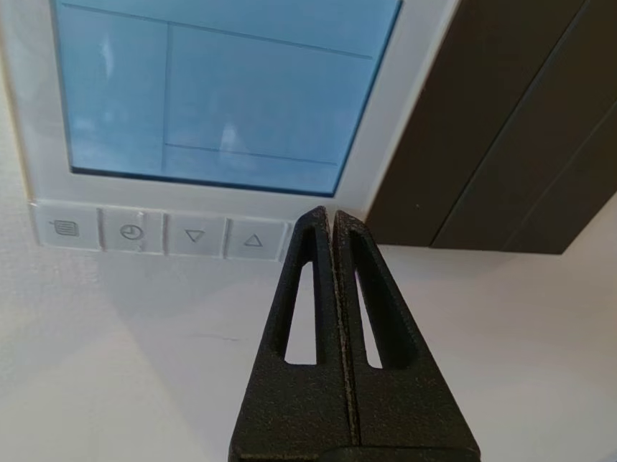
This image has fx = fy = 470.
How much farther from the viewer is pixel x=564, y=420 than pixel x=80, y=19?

about 220 mm

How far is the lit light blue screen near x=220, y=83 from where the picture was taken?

about 95 mm

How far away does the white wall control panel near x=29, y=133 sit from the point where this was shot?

about 95 mm

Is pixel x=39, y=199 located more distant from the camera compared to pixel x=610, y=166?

no

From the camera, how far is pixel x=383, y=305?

about 103 mm

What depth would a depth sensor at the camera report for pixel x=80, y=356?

about 179 mm

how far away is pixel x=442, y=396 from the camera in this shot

about 79 mm

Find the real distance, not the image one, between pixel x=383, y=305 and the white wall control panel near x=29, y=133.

about 83 mm

